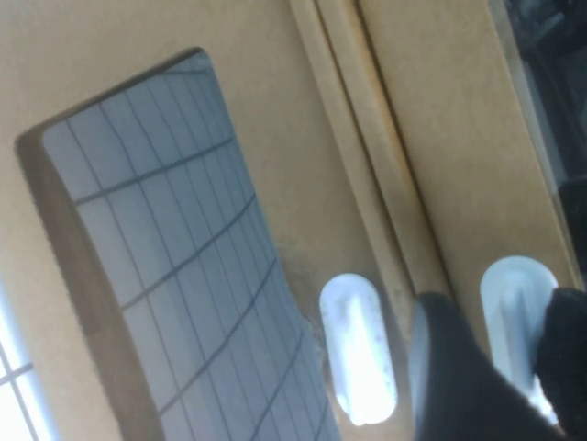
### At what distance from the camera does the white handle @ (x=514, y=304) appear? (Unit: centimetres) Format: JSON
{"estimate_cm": 12.4}

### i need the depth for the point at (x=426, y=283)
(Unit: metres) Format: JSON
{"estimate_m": 0.134}

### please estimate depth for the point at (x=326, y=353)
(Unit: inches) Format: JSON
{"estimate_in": 5.9}

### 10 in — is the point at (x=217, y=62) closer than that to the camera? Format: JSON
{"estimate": true}

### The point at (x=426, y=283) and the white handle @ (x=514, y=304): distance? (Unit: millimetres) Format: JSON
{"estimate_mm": 20}

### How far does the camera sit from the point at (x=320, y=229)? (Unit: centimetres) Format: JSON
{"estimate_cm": 14.2}

